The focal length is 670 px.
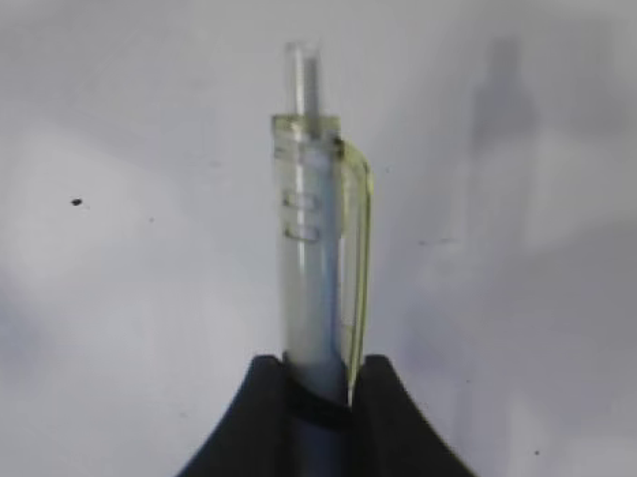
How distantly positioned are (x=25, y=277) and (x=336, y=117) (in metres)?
0.09

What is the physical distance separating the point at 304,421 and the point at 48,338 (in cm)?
9.3

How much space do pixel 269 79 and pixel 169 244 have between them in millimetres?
49

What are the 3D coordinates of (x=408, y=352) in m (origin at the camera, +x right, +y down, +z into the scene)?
(0.023, 0.030, 0.174)

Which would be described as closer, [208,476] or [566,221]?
[208,476]

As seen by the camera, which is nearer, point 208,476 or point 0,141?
point 208,476

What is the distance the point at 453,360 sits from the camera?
17.4 centimetres

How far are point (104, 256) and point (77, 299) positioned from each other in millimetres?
14

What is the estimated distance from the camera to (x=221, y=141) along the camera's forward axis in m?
0.17

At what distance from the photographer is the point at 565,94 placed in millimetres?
161

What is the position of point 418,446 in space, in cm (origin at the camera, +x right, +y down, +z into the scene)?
(1.3, 2.7, 8.6)

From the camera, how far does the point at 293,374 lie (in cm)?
11.0

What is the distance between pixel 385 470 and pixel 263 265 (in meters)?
0.10

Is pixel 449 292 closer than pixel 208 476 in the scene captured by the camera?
No

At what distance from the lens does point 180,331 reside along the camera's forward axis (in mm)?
175

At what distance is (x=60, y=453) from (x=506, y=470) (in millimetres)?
119

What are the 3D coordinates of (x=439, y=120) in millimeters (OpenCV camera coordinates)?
(30, -29, 163)

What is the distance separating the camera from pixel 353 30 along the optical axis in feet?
0.53

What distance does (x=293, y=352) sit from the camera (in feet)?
0.37

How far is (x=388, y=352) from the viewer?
0.17 meters

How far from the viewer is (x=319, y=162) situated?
107 millimetres
